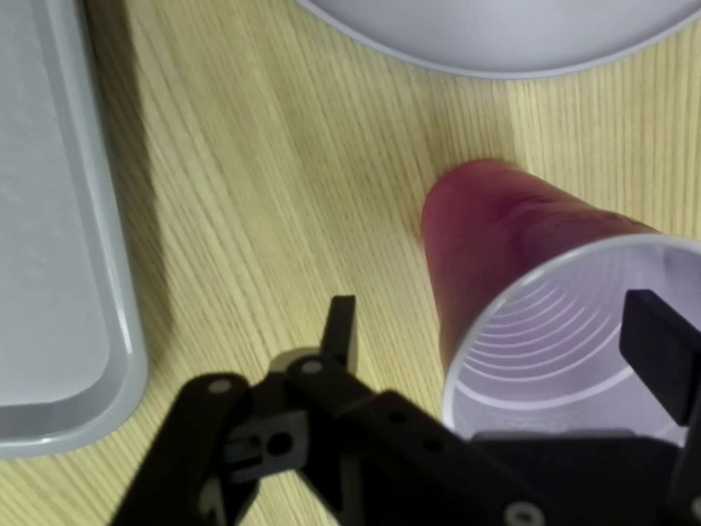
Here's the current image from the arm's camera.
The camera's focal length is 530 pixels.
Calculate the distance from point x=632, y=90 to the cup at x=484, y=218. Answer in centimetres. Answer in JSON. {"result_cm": 11.4}
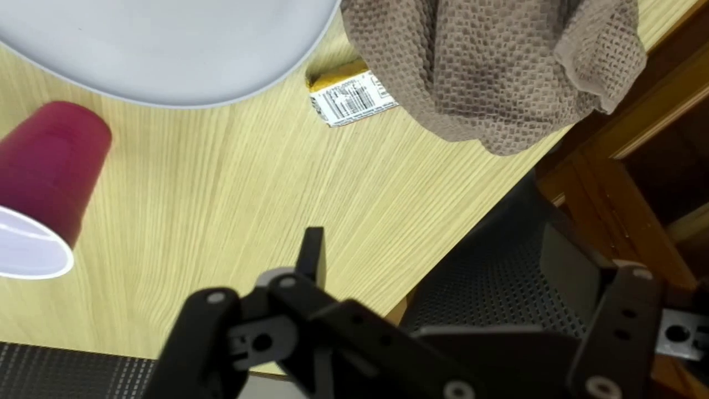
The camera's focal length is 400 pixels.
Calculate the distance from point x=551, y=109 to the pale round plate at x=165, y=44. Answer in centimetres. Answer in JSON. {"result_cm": 25.9}
